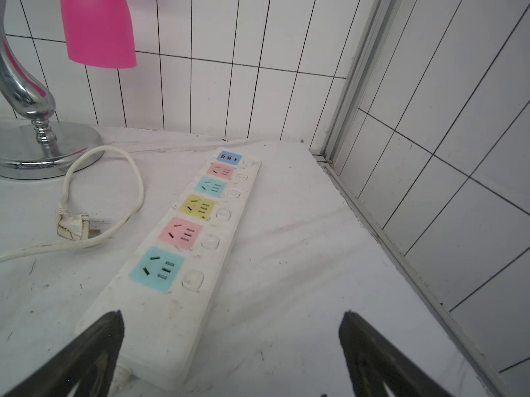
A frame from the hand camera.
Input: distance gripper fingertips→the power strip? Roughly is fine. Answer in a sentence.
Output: It's 9 centimeters.
